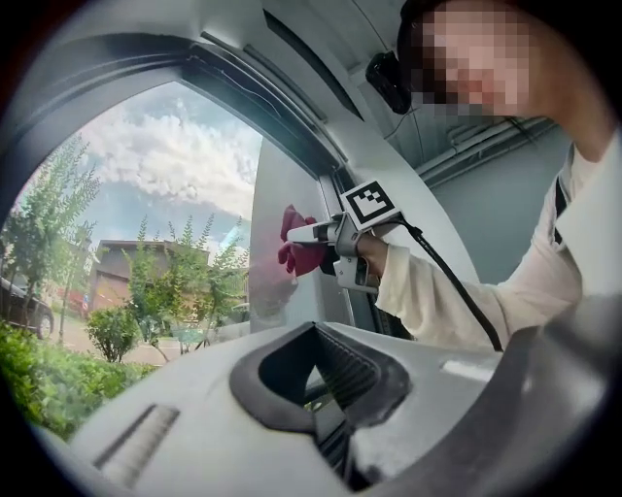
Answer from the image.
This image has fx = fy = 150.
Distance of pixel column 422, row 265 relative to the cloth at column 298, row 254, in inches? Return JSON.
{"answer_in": 7.7}
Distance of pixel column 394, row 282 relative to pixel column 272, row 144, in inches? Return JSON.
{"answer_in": 23.2}
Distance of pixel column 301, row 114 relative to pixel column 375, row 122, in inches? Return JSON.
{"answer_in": 44.5}
